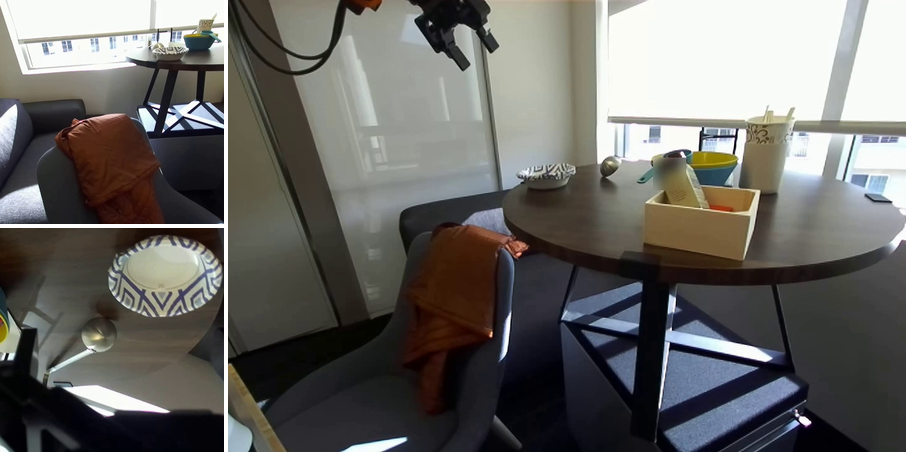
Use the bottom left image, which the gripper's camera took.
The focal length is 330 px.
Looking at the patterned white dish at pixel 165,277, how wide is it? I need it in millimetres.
152 mm
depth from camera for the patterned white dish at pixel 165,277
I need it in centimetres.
48 cm
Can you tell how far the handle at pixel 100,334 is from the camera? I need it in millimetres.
584 mm
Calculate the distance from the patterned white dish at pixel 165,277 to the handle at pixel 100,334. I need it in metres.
0.16 m
